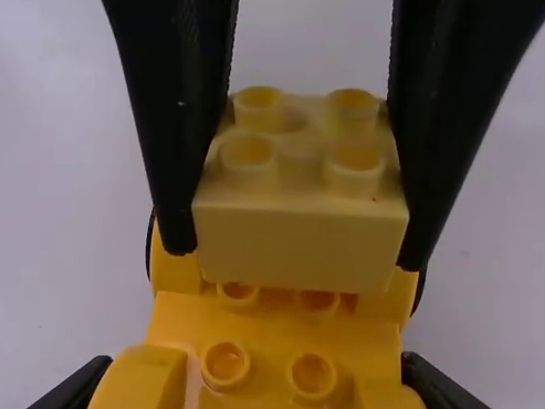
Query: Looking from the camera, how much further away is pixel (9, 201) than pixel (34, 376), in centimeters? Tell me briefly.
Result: Around 3.0 cm, I think.
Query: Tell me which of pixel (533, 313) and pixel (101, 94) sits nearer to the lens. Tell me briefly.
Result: Pixel (533, 313) is in front.
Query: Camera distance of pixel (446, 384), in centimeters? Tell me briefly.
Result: The camera is 7.6 cm from pixel (446, 384).
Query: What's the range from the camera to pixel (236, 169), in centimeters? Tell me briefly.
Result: About 6.8 cm.
